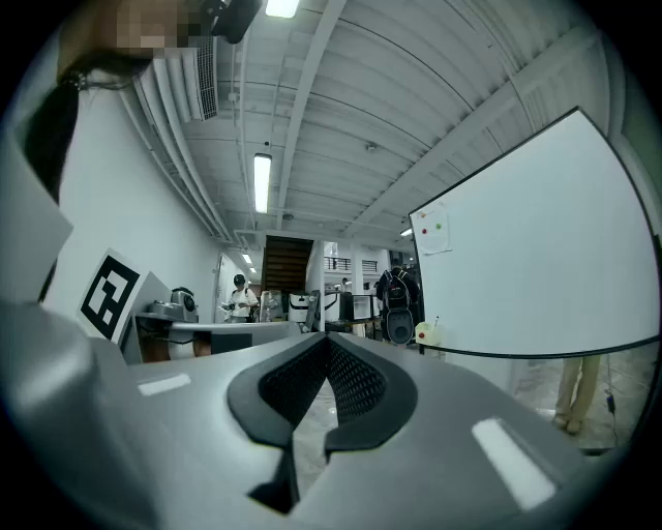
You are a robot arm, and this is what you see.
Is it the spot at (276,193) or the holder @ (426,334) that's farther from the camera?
The spot at (276,193).

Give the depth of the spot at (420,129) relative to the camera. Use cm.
About 120.1cm.

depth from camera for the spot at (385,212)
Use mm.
About 2823mm.

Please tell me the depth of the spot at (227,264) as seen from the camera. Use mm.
About 3840mm.

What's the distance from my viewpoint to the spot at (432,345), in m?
About 0.646m.

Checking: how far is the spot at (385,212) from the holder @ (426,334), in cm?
About 257.7cm.

